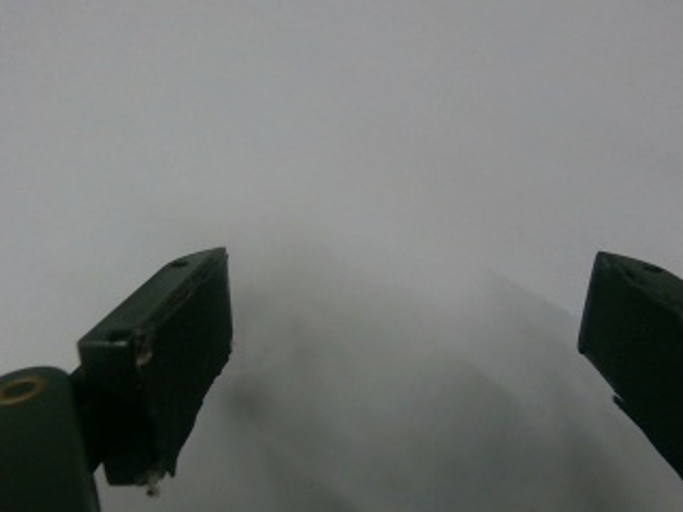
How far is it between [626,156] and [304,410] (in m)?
0.169

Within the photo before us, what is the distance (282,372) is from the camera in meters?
0.142

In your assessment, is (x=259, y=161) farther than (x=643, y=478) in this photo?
Yes

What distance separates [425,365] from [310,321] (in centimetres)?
3.9

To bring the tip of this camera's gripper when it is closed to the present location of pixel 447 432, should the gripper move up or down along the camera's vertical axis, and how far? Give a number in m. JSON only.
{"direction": "down", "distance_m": 0.046}

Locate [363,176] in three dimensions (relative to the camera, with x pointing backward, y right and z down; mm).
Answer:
(-177, 9, -31)

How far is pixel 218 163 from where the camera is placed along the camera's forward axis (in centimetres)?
17.6

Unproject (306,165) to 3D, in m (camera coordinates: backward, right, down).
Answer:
(-0.178, -0.013, -0.035)

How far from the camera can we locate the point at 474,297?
0.156 meters

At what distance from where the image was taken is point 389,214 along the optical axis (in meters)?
0.170

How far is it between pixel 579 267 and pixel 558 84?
0.336 ft

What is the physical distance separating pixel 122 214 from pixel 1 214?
0.040 m

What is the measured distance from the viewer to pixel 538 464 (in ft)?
0.437

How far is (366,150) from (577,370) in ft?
0.359

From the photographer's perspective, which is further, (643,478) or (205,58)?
(205,58)

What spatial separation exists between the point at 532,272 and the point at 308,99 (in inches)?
4.49

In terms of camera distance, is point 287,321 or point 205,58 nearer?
point 287,321

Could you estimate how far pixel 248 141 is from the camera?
182mm

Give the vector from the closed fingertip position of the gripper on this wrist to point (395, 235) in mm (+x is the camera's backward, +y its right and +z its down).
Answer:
(-54, 6, -14)

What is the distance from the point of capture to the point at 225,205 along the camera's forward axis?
168 millimetres

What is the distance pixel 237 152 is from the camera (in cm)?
17.9

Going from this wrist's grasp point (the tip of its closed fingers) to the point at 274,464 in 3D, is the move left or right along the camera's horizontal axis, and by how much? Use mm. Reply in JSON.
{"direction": "left", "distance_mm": 32}

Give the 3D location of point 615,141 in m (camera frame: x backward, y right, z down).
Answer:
(-0.198, 0.120, -0.050)

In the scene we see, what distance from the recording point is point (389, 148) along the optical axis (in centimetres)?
18.6

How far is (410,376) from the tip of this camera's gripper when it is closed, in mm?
45
